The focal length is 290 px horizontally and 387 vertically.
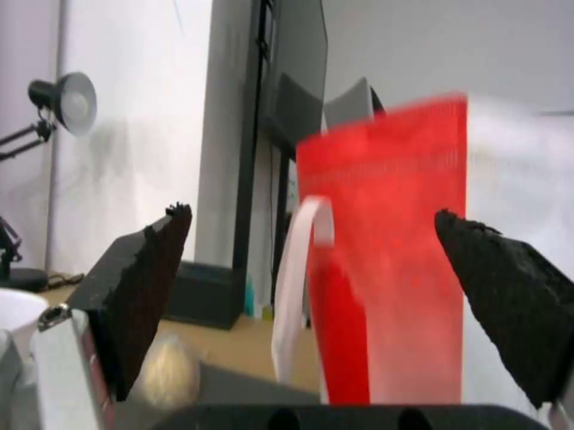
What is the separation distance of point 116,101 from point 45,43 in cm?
27.4

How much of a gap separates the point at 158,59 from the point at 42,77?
40.1cm

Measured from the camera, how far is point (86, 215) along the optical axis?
3.095 feet

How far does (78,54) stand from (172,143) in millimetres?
414

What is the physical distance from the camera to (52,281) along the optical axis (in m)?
0.85

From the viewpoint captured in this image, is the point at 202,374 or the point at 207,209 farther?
the point at 207,209

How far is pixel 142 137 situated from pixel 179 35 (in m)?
0.26

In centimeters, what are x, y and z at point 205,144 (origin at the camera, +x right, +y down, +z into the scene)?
(-24.7, -15.8, 87.7)

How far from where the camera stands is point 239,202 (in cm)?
95.4

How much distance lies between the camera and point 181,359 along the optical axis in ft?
1.50

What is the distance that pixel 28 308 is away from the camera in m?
0.45

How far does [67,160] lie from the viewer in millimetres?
958

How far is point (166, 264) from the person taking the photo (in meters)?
0.10

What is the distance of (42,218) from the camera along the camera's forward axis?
0.94m

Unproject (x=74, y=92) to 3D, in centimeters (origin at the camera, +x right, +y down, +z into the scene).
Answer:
(-54.8, -23.5, 74.2)

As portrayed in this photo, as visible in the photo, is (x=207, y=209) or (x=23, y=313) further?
(x=207, y=209)
